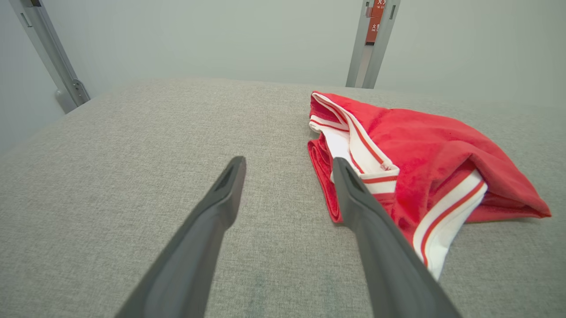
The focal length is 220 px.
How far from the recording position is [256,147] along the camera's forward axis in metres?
0.25

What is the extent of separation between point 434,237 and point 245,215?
0.16 m

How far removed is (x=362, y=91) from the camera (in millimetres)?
415

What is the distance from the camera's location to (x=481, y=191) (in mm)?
160

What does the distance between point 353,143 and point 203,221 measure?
0.555 ft

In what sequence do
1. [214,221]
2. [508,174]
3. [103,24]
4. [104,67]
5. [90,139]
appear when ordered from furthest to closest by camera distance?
[104,67], [103,24], [90,139], [508,174], [214,221]

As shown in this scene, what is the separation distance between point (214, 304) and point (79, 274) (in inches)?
4.18

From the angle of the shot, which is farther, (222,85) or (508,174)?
(222,85)

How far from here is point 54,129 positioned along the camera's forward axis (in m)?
0.29

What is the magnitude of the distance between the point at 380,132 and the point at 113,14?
834mm

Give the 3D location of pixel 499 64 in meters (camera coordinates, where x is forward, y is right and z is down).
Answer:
(0.660, 0.701, -0.280)

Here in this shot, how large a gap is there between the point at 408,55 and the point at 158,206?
770mm

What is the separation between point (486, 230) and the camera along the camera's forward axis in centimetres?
18.2

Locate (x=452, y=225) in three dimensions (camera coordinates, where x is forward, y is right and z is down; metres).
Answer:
(0.165, 0.134, 0.059)

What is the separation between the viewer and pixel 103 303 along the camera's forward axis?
0.14 metres

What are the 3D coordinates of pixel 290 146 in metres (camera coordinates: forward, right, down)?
(0.257, 0.009, -0.005)

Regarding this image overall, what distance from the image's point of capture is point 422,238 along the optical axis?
6.59 inches

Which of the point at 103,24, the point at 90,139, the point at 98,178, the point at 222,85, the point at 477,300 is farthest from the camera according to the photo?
the point at 103,24

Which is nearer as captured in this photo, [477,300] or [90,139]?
[477,300]

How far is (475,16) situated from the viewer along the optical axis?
58.3 cm

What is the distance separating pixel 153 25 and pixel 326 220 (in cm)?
77.4

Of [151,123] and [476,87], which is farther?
[476,87]

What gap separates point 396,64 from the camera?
680 millimetres
